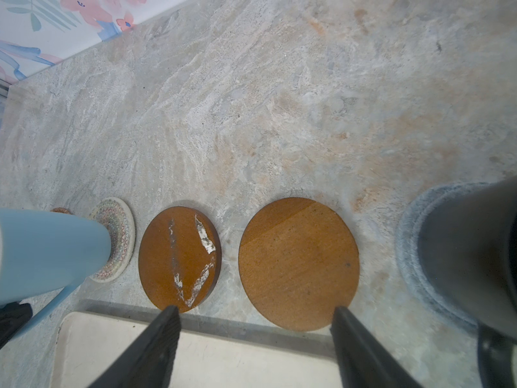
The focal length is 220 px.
Input: Tell me the horizontal and vertical moves to align the end effector with the black mug. A rough figure will do.
Output: 10 cm to the right and 2 cm up.
Input: Which is closer to the hand's fingertips, the pale woven round coaster seen at (119, 231) or the light blue-grey round coaster seen at (412, 255)?
Output: I'd say the light blue-grey round coaster.
Input: I'd like the distance from the camera to the black mug. A rough figure will do.
Output: Roughly 11 cm from the viewpoint.
